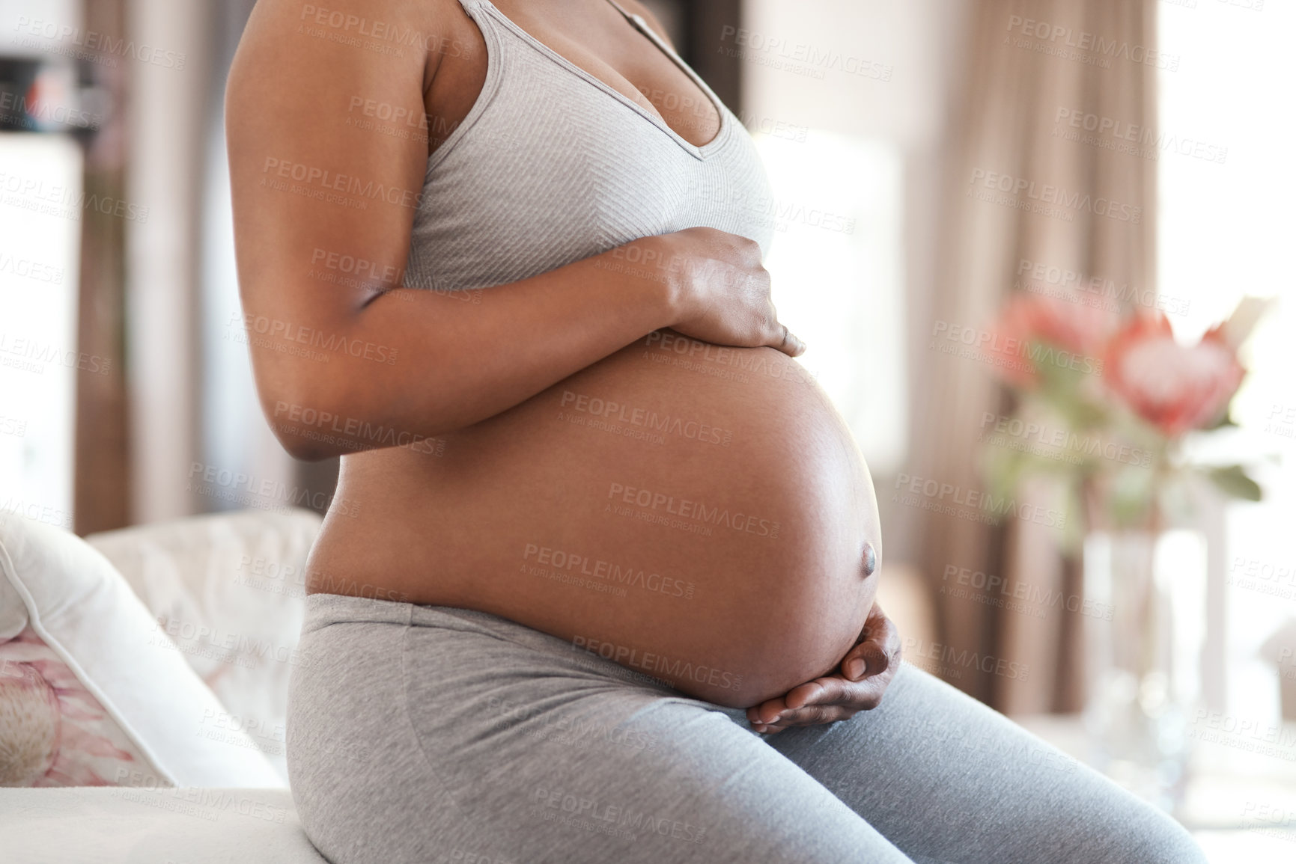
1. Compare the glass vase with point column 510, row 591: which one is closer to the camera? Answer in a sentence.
Between the glass vase and point column 510, row 591, the lens is nearest to point column 510, row 591.
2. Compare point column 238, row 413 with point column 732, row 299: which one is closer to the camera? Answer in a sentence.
Between point column 238, row 413 and point column 732, row 299, the lens is nearest to point column 732, row 299.
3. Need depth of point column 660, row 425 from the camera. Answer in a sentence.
Point column 660, row 425 lies at roughly 76.5 centimeters from the camera.
